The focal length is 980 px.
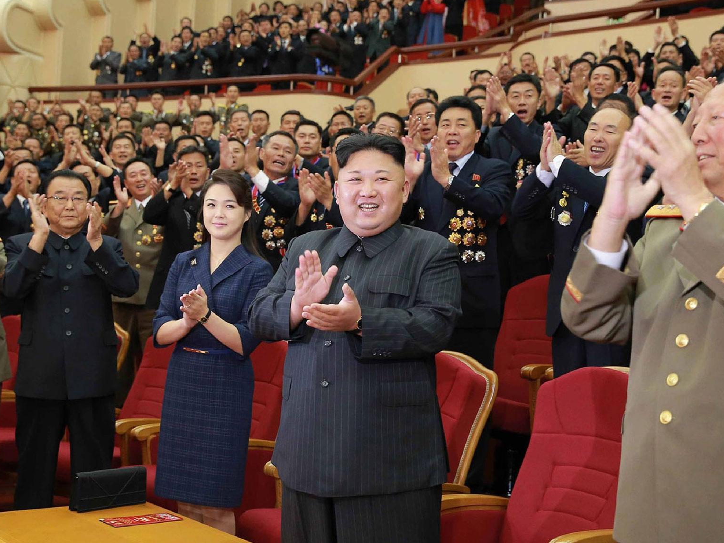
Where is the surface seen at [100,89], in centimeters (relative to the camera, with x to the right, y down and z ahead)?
(-311, -215, 1160)

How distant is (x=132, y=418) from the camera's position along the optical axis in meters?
3.71

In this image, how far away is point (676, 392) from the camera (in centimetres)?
148

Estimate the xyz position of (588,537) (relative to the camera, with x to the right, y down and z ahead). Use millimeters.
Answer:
(477, 558, 2065)

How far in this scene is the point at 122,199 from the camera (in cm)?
481

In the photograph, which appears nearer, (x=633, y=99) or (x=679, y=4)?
(x=633, y=99)

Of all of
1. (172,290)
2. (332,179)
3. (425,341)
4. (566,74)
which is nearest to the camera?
(425,341)

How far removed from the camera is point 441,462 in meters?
2.03

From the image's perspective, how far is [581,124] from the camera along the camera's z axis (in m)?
4.59

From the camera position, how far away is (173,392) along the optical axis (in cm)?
291

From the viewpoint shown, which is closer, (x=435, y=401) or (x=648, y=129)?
(x=648, y=129)

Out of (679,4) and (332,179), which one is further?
(679,4)

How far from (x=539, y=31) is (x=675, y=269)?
10.3 meters

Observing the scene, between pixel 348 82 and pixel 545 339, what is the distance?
6.91 m

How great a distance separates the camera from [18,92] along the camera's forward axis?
1256cm

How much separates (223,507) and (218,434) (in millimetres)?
208

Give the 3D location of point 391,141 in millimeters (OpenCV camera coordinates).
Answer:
(63, -279, 2108)

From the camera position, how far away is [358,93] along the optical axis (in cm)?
1064

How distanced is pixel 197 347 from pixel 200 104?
309 inches

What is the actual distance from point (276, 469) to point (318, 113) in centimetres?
835

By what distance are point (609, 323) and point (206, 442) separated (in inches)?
60.8

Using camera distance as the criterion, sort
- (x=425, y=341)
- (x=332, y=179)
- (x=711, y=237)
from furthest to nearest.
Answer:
1. (x=332, y=179)
2. (x=425, y=341)
3. (x=711, y=237)

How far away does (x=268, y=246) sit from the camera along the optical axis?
4.37 metres
